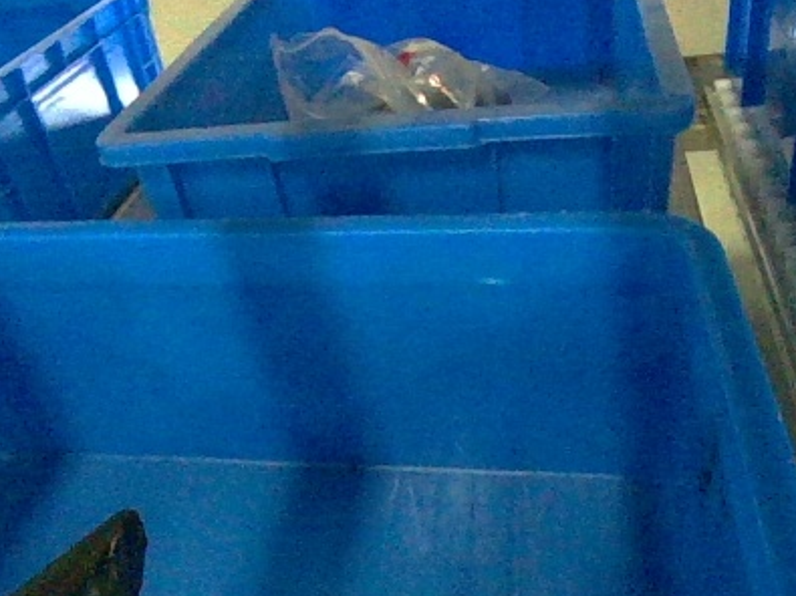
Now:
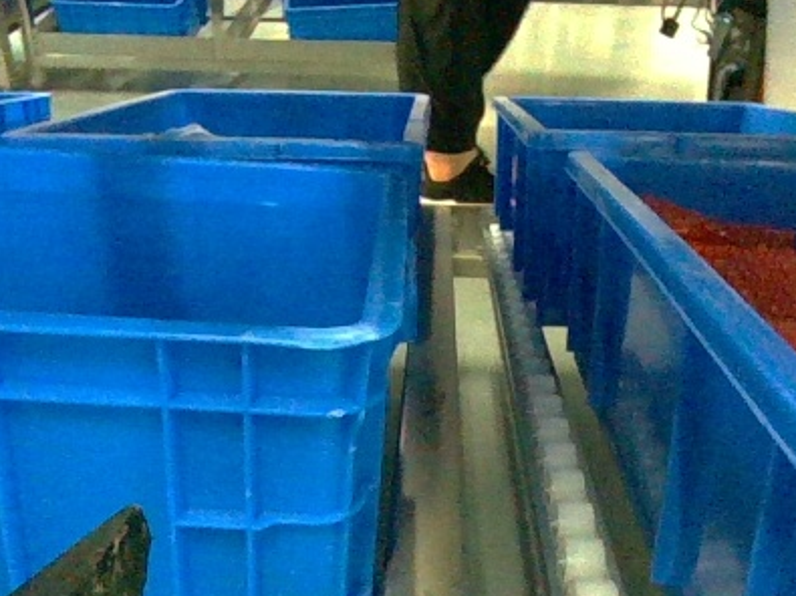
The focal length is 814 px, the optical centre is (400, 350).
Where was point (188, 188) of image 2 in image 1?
[374, 268]
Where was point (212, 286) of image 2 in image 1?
[418, 386]
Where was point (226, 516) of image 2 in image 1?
out of view
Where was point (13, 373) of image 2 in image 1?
out of view
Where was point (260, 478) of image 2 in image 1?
out of view
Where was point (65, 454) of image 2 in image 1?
out of view
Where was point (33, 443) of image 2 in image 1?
out of view
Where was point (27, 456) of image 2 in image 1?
out of view
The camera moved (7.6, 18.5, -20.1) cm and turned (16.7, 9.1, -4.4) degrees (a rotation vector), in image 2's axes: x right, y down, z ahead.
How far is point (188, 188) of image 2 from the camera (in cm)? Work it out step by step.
In image 1: (374, 268)
Lens distortion: small
Corrected for the turn = (374, 268) rotated by (-16.7, -9.1, 4.4) degrees = (238, 501)
Shift in y = 501 − 188 = 313 px
Pixels from centre = 501 − 350 = 151 px
Depth = (focal length × move down − pixels from centre × move ahead) ÷ shift = (814 × 18.5 − 151 × (-20.1)) ÷ 313 = (15059 − (-3035.1)) ÷ 313 = 18094.1 ÷ 313 = 57.8 cm
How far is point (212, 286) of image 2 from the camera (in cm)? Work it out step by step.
In image 1: (418, 386)
Lens distortion: small
Corrected for the turn = (418, 386) rotated by (-16.7, -9.1, 4.4) degrees = (272, 632)
Shift in y = 632 − 286 = 346 px
Pixels from centre = 632 − 350 = 282 px
Depth = (focal length × move down − pixels from centre × move ahead) ÷ shift = (814 × 18.5 − 282 × (-20.1)) ÷ 346 = (15059 − (-5668.2)) ÷ 346 = 20727.2 ÷ 346 = 59.9 cm
